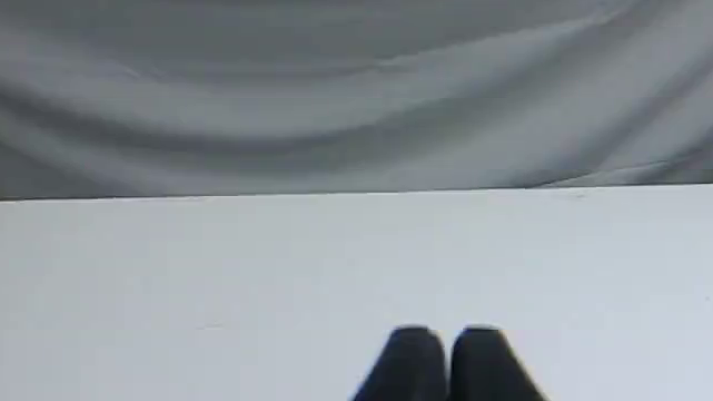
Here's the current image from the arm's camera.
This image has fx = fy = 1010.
What's the camera depth reading for pixel (47, 62)? A rough figure will do. Say it as you would aloud.
Answer:
One hundred twenty-four centimetres.
What's the camera depth reading for pixel (385, 370)? A rough figure will do. Say it as you would aloud.
Answer:
Ten centimetres.
What's the camera depth reading for pixel (107, 11)? A rough figure will do. Say it as you would aloud.
Answer:
One hundred twenty centimetres.
What's the camera depth reading for pixel (458, 68)? A rough figure will do. Say it as you would aloud.
Answer:
One hundred eighteen centimetres.
What's the camera depth reading for pixel (318, 43)? A rough figure will do. Say it as you would aloud.
Answer:
One hundred nineteen centimetres.
What's the camera depth reading for pixel (553, 328)? A rough figure will do. Say it as you would aloud.
Answer:
Fifty-three centimetres.
From the camera's point of view, is pixel (463, 46) more than 180 centimetres away?
Answer:
No.
